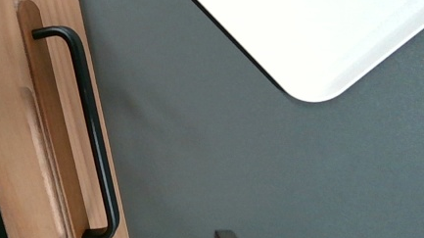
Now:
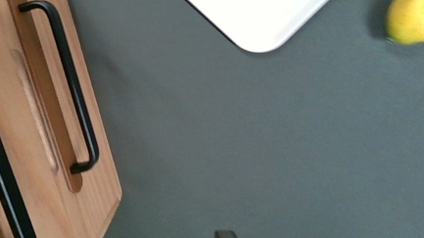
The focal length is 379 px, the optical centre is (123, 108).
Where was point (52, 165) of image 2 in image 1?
[61, 236]
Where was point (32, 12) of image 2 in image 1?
[48, 39]
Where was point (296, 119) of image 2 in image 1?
[346, 181]
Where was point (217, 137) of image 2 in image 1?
[251, 195]
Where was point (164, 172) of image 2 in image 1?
[183, 231]
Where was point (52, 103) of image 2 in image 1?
[65, 154]
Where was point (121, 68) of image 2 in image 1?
[142, 107]
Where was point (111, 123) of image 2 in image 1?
[124, 170]
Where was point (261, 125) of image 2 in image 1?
[305, 186]
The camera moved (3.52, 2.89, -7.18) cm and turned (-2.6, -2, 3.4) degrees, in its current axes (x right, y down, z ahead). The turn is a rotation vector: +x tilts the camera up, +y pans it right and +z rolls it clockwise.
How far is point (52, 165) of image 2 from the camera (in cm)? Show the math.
Same point in image 1: (61, 236)
Lens distortion: small
With the camera's turn undone = (61, 236) rotated by (2.6, 2, -3.4) degrees = (82, 220)
Disparity in y = 220 - 165 = 55 px
Pixels from centre = 220 - 108 = 112 px
Depth = (focal length × move down - pixels from centre × move ahead) / disparity = (379 × 2.89 - 112 × (-7.18)) / 55 = (1095.31 - (-804.16)) / 55 = 1899.47 / 55 = 34.5 cm
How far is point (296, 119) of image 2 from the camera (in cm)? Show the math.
Same point in image 1: (346, 181)
Lens distortion: small
With the camera's turn undone = (346, 181) rotated by (2.6, 2, -3.4) degrees = (366, 151)
Disparity in x = 366 - 296 = 70 px
Pixels from centre = 366 - 123 = 243 px
Depth = (focal length × move right - pixels from centre × move ahead) / disparity = (379 × 3.52 - 243 × (-7.18)) / 70 = (1334.08 - (-1744.74)) / 70 = 3078.82 / 70 = 44.0 cm
